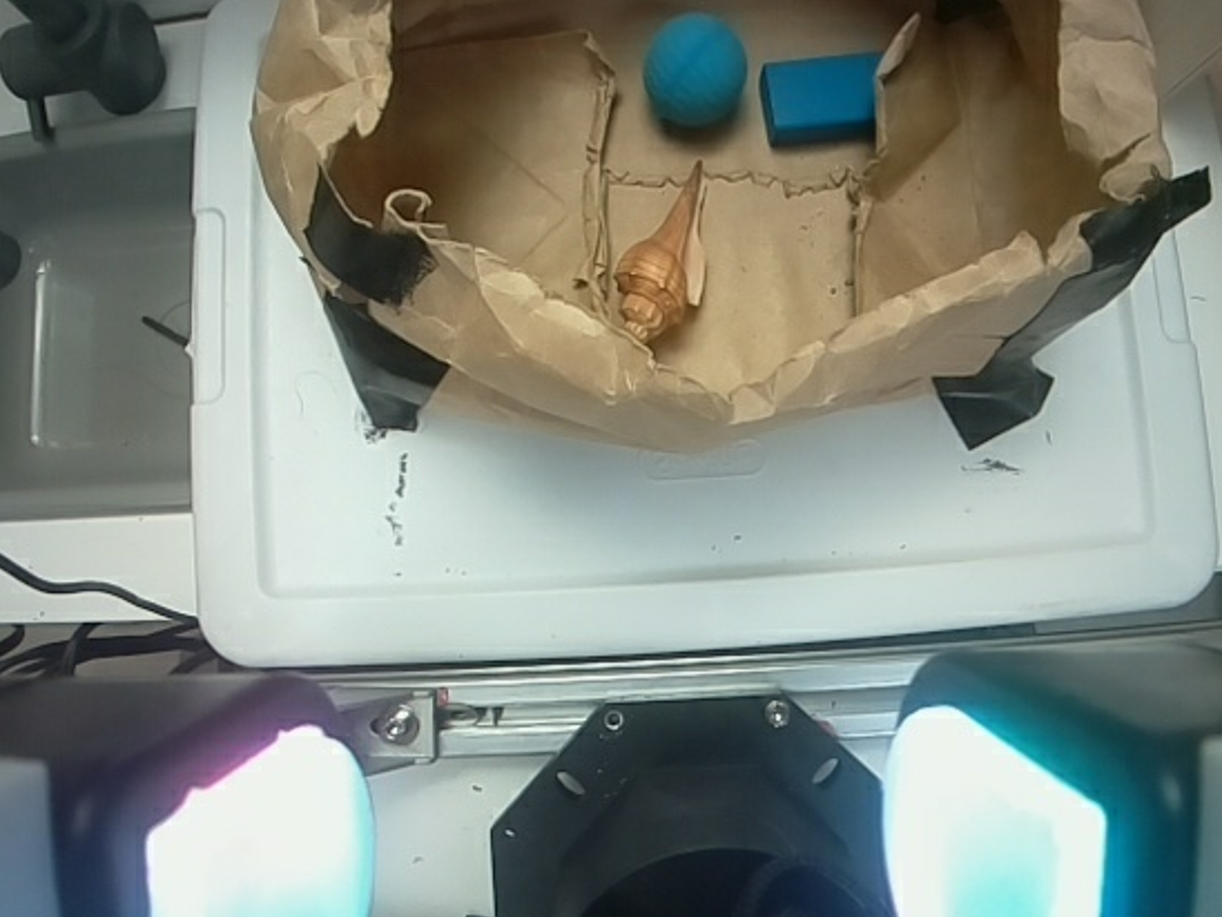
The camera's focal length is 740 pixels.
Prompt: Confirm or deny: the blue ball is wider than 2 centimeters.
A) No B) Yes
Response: B)

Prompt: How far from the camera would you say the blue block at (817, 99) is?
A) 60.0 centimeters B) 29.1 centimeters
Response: B)

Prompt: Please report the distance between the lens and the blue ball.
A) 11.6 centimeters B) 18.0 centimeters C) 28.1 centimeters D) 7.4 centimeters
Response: C)

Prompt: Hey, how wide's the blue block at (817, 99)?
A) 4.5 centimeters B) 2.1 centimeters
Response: A)

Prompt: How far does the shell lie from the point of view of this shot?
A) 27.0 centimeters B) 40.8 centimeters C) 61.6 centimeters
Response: A)

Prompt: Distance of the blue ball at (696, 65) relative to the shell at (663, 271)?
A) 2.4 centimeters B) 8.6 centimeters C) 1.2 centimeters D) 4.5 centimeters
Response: B)

